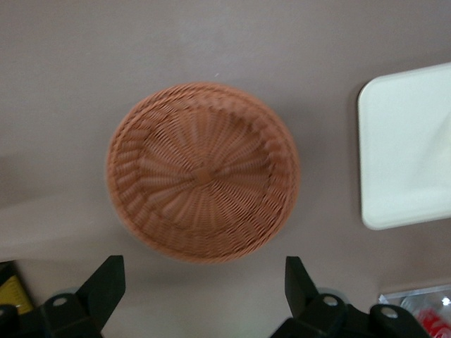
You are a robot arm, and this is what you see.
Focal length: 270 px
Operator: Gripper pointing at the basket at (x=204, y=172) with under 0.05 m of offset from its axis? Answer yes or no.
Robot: yes
